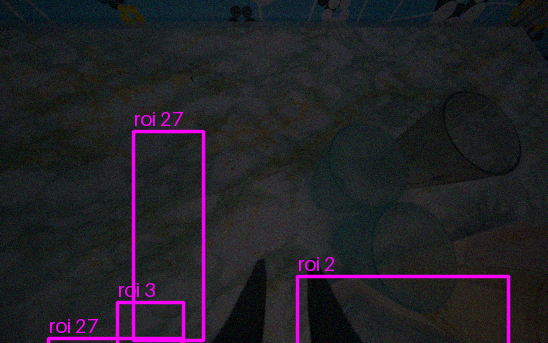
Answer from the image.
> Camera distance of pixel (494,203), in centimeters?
33cm
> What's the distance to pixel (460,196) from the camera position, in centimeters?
32cm
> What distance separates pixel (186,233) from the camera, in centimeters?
24cm
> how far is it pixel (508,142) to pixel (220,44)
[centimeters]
40cm
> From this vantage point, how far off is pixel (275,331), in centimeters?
23cm
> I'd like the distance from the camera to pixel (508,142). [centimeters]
18cm
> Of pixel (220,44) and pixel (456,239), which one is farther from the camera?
pixel (220,44)
